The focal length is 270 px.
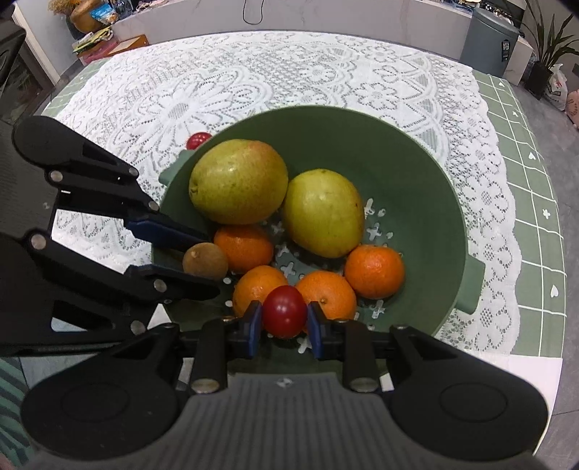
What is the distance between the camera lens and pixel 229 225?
0.196 metres

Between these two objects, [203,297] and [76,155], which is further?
[203,297]

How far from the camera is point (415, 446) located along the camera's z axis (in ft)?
0.106

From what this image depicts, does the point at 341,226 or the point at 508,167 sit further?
the point at 508,167

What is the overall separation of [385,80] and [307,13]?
4.132 ft

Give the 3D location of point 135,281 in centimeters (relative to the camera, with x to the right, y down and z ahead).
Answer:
(-6.6, 1.7, 10.7)

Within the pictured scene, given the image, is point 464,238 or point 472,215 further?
point 472,215

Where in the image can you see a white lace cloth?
(253, 79)

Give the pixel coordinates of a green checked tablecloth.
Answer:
(535, 180)

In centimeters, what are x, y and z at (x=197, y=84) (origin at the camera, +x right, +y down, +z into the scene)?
(-13.8, -24.9, 35.7)

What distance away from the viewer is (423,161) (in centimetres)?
16.8

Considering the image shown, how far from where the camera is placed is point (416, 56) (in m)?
0.352

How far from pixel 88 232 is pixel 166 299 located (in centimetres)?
23.9

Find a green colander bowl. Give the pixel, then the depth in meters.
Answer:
(415,162), 0.173 meters

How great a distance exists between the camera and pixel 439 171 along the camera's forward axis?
157 millimetres

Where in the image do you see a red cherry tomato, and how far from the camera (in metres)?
[284,310], 0.144 metres

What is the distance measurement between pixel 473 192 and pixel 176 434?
1.018 ft

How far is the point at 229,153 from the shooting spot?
16.1cm

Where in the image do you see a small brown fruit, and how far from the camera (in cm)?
[205,260], 15.6 cm

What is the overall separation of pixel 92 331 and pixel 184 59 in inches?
21.09

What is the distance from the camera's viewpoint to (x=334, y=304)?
172 millimetres

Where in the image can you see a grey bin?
(490, 36)

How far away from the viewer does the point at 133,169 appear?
0.145 metres
